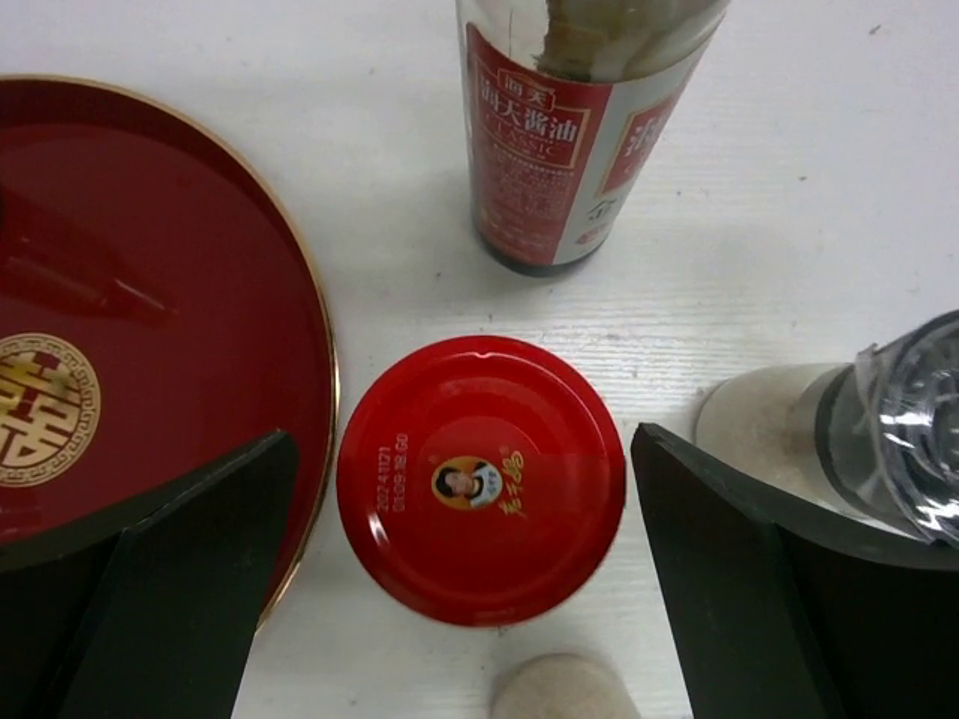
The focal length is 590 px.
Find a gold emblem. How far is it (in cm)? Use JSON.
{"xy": [48, 381], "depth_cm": 26.9}
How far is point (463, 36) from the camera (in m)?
0.141
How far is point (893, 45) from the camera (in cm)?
29.4
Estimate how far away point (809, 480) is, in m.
0.182
